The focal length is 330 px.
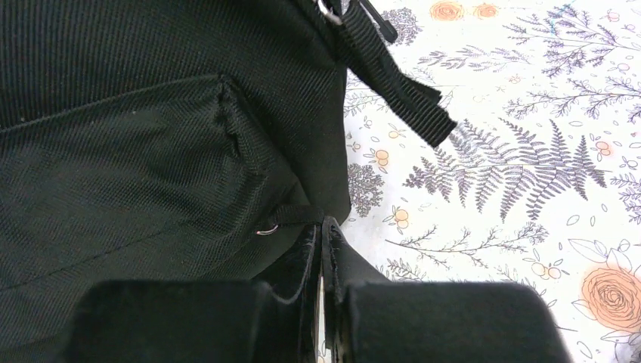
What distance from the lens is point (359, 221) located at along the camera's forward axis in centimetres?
27.3

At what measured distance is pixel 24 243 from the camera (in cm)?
11.3

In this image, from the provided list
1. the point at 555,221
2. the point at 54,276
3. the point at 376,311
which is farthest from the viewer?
the point at 555,221

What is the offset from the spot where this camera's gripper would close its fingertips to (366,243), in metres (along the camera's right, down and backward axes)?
(0.035, 0.029, -0.115)

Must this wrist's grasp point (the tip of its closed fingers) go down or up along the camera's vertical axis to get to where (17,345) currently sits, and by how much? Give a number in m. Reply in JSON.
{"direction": "down", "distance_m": 0.042}

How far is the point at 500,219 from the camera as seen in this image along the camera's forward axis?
0.842 ft

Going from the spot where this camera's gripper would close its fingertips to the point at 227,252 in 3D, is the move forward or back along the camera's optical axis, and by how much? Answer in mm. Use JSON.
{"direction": "back", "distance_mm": 28}

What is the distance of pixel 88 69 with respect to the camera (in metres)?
0.095

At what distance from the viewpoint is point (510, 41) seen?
33.3 centimetres

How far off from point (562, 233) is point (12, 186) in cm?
32.0

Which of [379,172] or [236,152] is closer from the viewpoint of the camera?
[236,152]

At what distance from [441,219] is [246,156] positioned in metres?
0.199

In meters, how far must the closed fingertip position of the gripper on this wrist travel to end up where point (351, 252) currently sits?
0.050

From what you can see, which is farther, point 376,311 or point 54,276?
point 54,276

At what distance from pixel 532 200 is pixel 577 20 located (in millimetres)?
217

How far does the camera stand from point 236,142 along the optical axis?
11.0 cm

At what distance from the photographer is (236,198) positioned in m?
0.115

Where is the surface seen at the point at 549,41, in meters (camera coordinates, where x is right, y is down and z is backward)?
(0.227, -0.144, -0.326)

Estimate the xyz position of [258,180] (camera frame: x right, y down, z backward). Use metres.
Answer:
(-0.022, -0.002, -0.114)

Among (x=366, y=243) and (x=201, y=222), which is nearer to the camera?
(x=201, y=222)

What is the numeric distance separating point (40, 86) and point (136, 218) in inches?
1.93

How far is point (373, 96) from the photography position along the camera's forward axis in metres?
0.328

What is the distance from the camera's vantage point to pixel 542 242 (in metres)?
0.245

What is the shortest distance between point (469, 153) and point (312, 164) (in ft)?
0.649

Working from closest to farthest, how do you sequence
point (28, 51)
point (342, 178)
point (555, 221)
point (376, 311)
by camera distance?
point (376, 311) < point (28, 51) < point (342, 178) < point (555, 221)

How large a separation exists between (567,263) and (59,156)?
303 mm

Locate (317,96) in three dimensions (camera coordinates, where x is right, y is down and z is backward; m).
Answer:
(-0.002, -0.030, -0.112)
